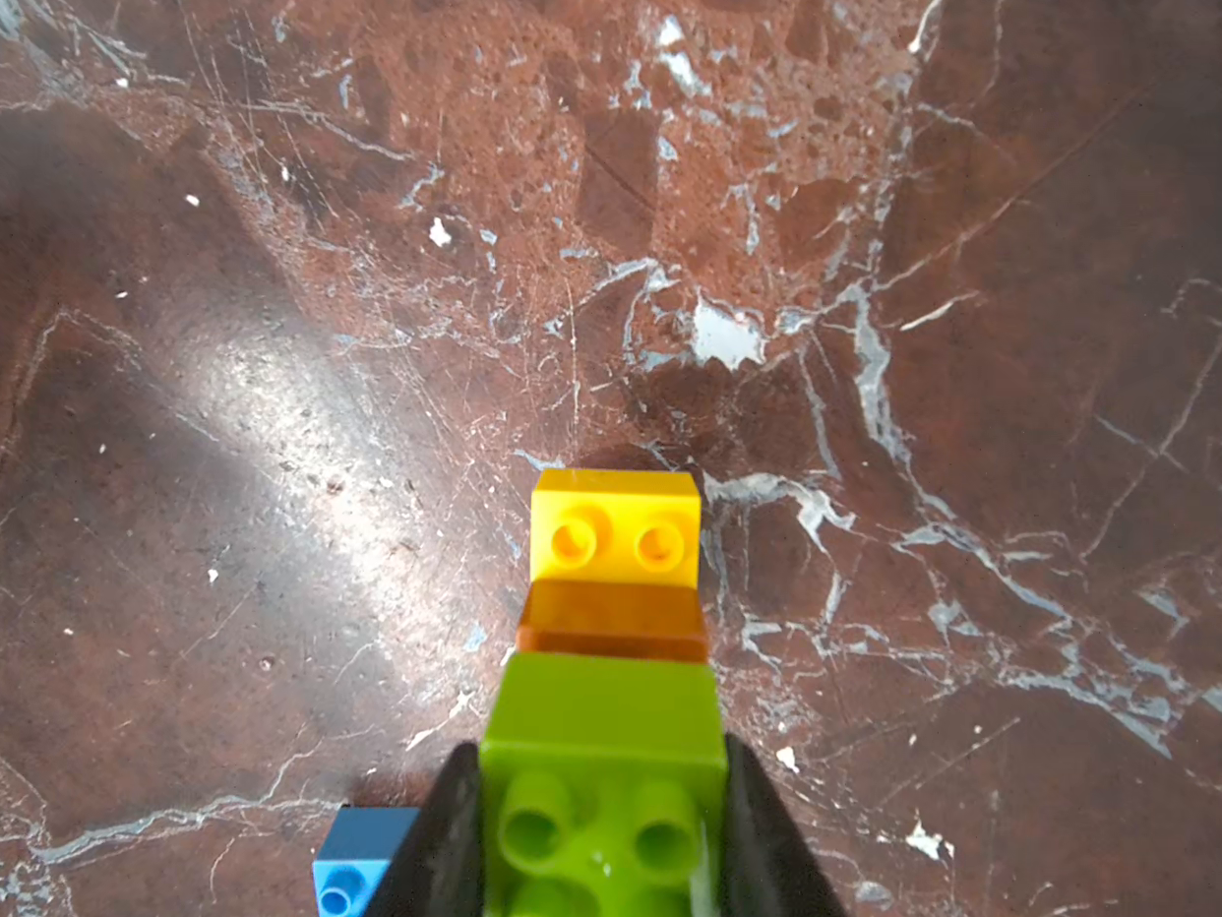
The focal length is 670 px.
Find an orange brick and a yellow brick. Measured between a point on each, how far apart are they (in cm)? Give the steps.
Orange brick: pixel (601, 619), depth ≈ 11.5 cm
Yellow brick: pixel (614, 520), depth ≈ 12.5 cm
Offset across the image ≈ 1.4 cm
Depth offset = 12.5 − 11.5 = 1.0 cm
Total distance = √(offset across the image² + depth offset²) = √(1.4² + 1.0²) = 1.7 cm
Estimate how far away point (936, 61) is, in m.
0.160
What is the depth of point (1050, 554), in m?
0.182
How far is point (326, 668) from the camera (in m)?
0.196
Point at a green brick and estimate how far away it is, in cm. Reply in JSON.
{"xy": [601, 750], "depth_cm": 8.4}
